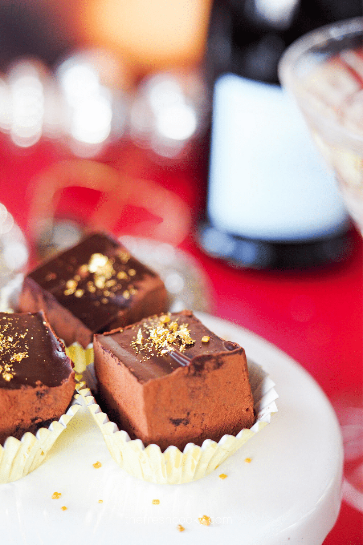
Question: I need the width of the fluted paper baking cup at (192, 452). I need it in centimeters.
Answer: 3.6

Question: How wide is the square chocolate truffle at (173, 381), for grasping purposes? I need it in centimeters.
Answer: 3.0

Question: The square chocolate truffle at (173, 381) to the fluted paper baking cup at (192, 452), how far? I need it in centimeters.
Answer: 1.6

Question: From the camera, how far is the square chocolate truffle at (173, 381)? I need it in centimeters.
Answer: 17.2

